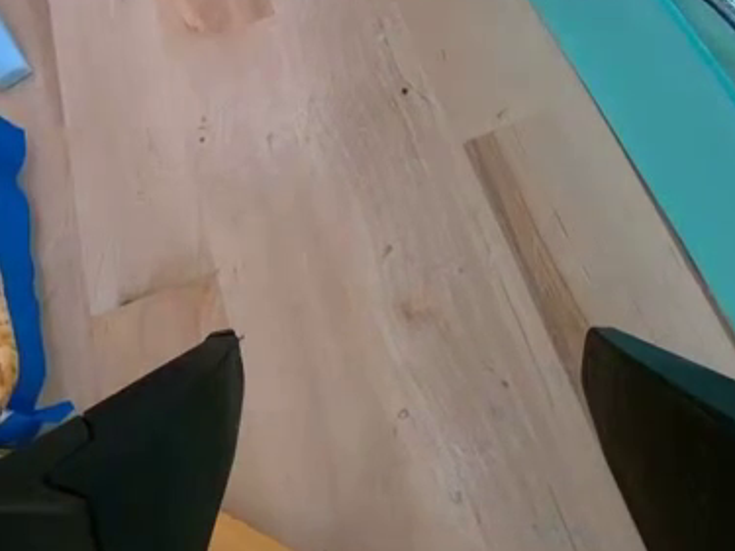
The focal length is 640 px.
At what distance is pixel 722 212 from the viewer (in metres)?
0.181

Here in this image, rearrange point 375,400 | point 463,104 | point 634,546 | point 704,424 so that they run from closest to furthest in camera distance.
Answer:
point 704,424
point 634,546
point 375,400
point 463,104

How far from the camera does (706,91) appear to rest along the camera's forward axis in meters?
0.195

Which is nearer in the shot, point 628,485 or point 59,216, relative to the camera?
point 628,485

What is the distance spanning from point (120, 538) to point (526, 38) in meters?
0.199

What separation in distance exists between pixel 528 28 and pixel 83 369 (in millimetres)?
182

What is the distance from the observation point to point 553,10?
21.5 centimetres

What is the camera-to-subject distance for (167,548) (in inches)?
2.97

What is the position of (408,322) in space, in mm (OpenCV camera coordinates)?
(12, 13, 187)

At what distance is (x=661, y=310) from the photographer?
6.90 inches

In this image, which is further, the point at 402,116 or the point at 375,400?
the point at 402,116

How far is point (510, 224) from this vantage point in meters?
0.191

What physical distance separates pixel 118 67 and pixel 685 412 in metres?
0.230

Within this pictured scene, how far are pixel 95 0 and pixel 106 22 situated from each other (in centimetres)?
1.5

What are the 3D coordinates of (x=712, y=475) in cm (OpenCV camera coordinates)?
(4.1, 2.4, 7.5)

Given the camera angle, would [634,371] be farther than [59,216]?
No

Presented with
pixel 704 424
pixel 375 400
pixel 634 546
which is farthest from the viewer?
pixel 375 400

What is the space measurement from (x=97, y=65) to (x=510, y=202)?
0.165 meters

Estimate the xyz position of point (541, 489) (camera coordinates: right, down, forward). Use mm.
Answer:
(45, 55, 166)

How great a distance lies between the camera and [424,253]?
0.193 metres

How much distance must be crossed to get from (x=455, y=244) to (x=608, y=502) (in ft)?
0.266

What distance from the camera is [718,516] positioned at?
0.075 metres

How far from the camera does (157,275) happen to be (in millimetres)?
206
